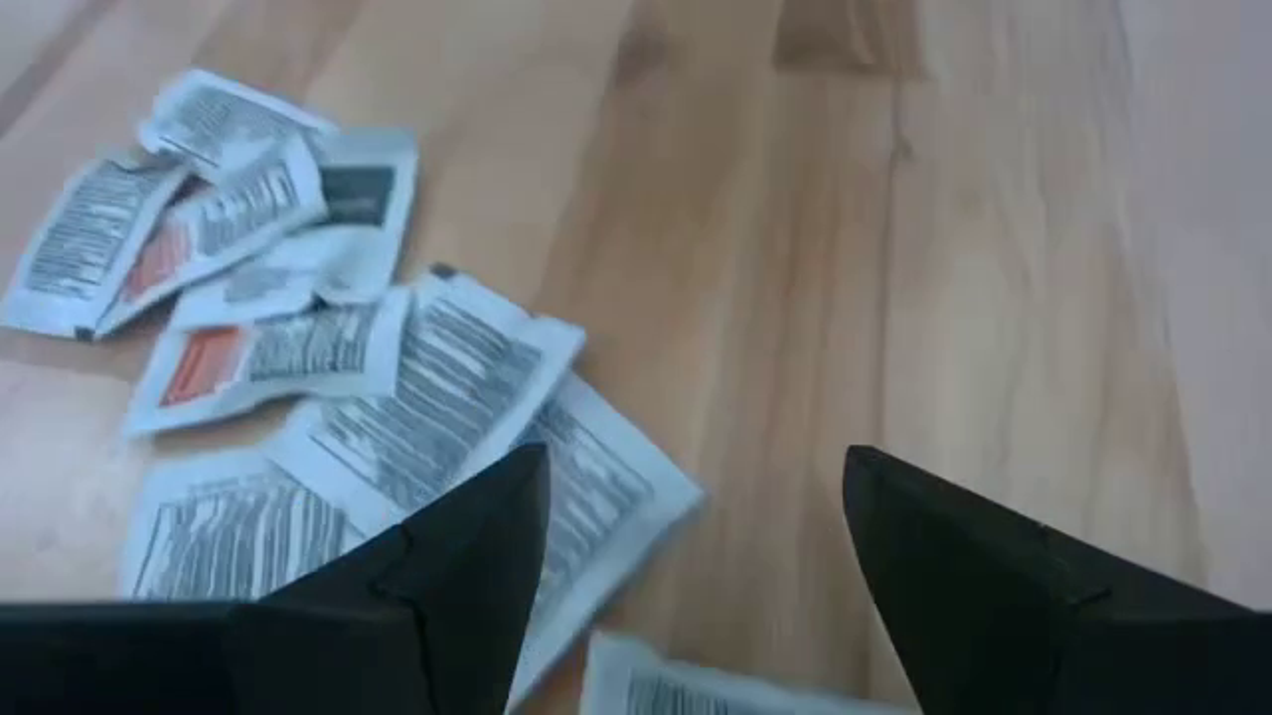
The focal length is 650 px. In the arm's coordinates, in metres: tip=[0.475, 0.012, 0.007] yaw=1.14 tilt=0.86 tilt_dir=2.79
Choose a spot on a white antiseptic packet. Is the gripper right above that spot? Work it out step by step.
White antiseptic packet: pixel (332, 261)
Spot straight below the gripper: (699, 490)
Error right in the picture ≈ -0.083 m
Error up in the picture ≈ 0.056 m
Picture right, in the arm's axes = (cos(yaw), sin(yaw)) = (cos(1.14), sin(1.14)) = (0.418, 0.909)
Picture up, in the arm's axes = (-sin(yaw), cos(yaw)) = (-0.909, 0.418)
Move = error right × picture right + error up × picture up = -0.083 × (0.418, 0.909) + 0.056 × (-0.909, 0.418) = (-0.086, -0.052) m
New position = tip + move = (0.475, 0.012) + (-0.086, -0.052) = (0.389, -0.040) m
Distance to move = √((-0.086)² + (-0.052)²) = 0.100 m
Lined up (within 0.02 m)? 0.100 ≥ 0.02, so no
